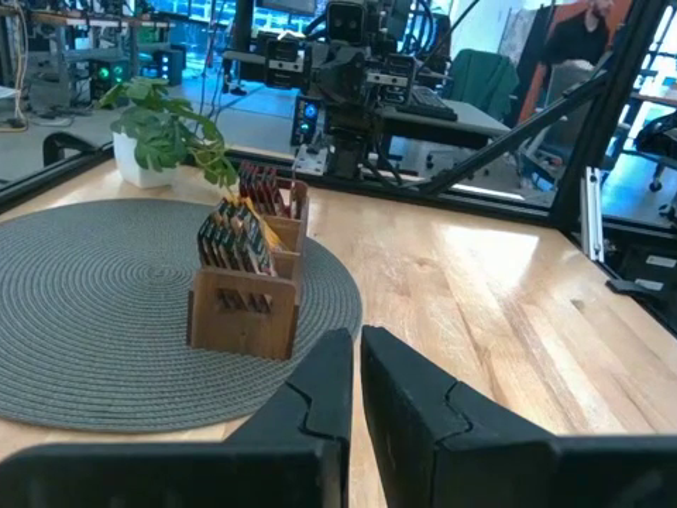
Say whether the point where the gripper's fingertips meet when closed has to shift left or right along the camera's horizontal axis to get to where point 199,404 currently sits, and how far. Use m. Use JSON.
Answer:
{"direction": "left", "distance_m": 0.092}

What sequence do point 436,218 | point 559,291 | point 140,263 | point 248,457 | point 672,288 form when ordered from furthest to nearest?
point 672,288, point 436,218, point 559,291, point 140,263, point 248,457

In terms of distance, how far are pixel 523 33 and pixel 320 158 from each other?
3.540m

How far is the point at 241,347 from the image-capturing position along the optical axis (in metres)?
0.330

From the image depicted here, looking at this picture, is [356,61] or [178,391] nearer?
[178,391]

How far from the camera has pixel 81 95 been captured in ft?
13.741

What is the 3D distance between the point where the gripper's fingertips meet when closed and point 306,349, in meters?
0.254

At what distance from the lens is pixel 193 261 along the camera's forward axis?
0.449 metres

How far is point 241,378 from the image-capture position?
1.025 ft

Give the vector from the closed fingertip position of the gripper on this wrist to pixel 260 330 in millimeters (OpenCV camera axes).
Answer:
(-60, 35, 215)

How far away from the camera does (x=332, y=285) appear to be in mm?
458

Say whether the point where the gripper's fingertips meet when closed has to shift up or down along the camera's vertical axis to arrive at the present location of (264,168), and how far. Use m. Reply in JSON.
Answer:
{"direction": "up", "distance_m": 0.113}

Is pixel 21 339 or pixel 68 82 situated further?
pixel 68 82

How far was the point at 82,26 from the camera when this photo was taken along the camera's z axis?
159.00 inches

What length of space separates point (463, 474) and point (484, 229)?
0.681m

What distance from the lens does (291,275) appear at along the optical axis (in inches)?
14.63

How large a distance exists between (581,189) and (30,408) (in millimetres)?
745

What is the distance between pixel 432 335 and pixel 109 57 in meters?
4.825

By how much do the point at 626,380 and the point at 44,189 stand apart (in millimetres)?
653

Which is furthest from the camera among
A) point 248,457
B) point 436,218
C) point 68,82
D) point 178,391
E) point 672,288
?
point 68,82

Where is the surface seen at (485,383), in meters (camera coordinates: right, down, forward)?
(0.115, 0.102, 0.365)

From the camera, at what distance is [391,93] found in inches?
22.02

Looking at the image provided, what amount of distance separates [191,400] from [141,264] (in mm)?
186

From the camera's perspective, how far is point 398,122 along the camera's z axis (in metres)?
1.216

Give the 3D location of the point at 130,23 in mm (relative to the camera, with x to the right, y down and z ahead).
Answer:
(-1959, -2173, 4182)

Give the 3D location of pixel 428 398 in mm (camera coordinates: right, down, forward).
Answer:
(14, 22, 70)

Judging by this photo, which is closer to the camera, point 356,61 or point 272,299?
point 272,299
